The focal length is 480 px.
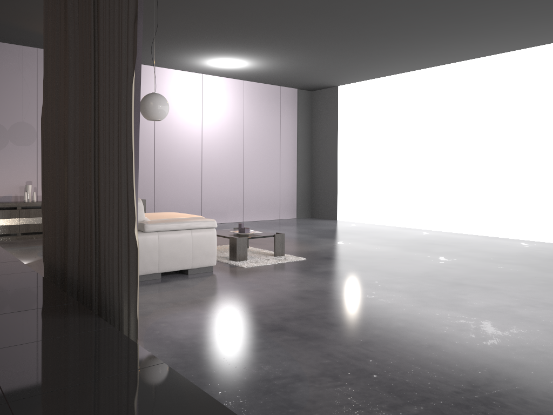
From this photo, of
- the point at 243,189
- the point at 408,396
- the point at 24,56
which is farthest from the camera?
the point at 243,189

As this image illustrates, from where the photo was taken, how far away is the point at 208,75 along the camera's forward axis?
9.59 meters

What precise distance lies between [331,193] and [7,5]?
284 inches

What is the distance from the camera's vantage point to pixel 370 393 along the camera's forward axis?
84.9 inches

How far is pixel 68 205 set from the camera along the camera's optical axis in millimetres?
3180

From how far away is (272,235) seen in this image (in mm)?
5700

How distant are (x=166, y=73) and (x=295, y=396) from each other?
7846 millimetres

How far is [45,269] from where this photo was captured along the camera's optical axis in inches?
146

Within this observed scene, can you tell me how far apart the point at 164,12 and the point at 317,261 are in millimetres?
3569

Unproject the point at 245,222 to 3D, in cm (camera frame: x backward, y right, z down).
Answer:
(-999, -64, 82)

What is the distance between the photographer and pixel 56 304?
8.16 feet

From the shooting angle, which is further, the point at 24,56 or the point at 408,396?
the point at 24,56

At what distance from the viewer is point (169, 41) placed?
7245 millimetres

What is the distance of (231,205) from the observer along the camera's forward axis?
32.8ft

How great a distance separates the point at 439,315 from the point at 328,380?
1.41 m

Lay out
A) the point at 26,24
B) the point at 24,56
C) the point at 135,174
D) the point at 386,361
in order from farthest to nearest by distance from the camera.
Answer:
the point at 24,56
the point at 26,24
the point at 135,174
the point at 386,361

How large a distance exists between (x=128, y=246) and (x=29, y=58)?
6.49 meters

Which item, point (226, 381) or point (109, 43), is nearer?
point (226, 381)

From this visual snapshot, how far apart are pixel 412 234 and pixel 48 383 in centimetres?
725

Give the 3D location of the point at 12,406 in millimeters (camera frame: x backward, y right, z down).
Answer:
(-1388, -767, 646)

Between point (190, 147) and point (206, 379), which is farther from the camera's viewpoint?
point (190, 147)

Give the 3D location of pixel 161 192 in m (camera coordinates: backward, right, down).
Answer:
(-9.01, -2.16, 0.17)

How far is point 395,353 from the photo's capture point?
8.66 feet
